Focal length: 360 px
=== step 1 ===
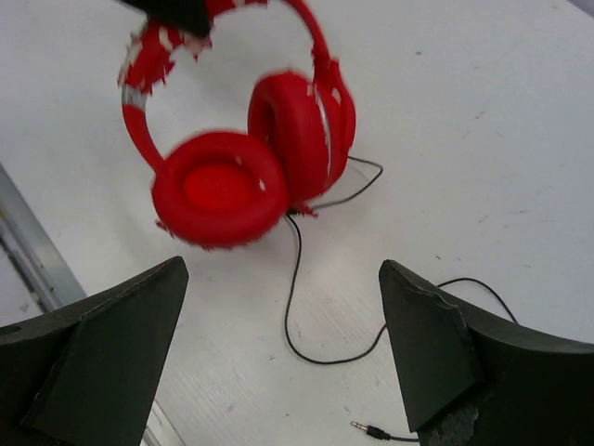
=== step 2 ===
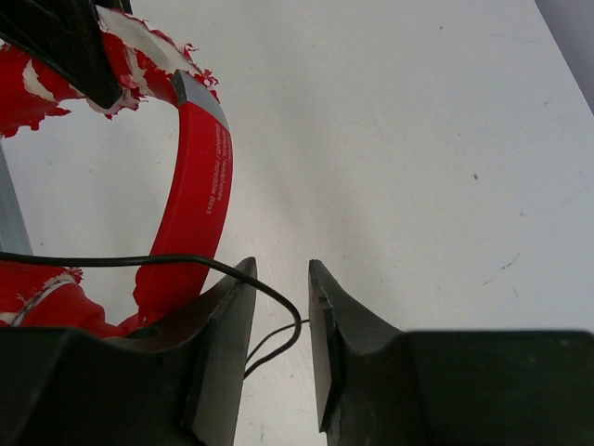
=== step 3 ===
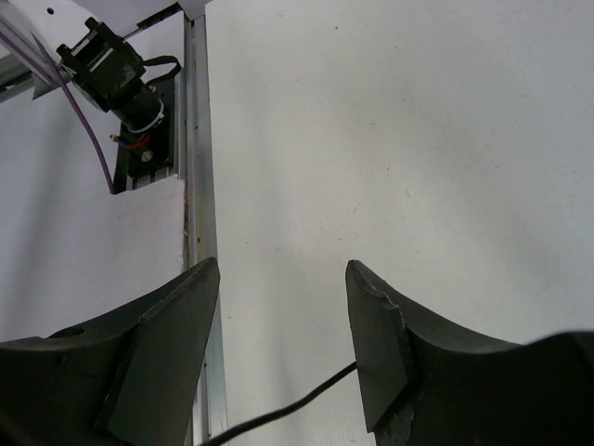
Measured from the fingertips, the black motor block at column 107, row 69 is 42.1 centimeters away.
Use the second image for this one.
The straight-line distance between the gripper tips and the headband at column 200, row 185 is 5.3 centimeters.
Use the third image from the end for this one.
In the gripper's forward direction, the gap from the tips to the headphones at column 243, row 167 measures 9.7 centimeters.
